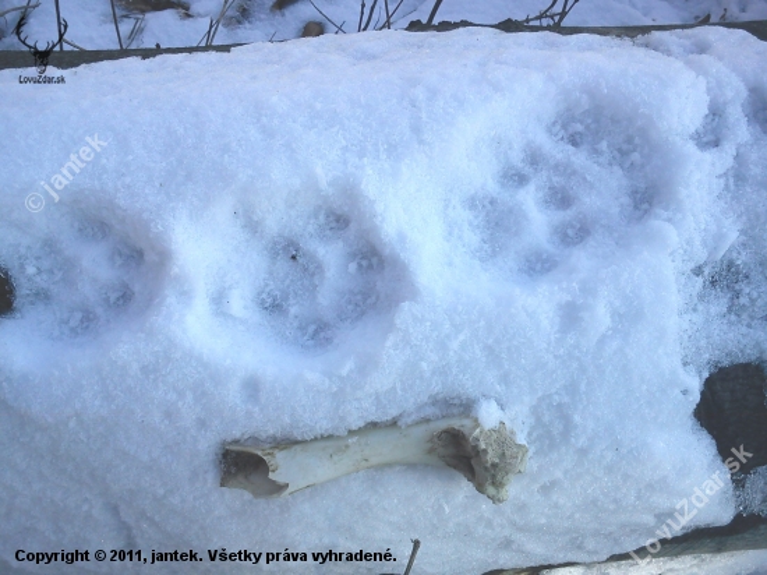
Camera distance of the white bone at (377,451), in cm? Maybe 50.5 centimeters.
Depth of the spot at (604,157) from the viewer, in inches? Around 21.1 inches.
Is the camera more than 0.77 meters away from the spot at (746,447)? nope
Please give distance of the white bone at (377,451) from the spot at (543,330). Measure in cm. Just about 11.3 centimeters.
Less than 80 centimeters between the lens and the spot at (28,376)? yep
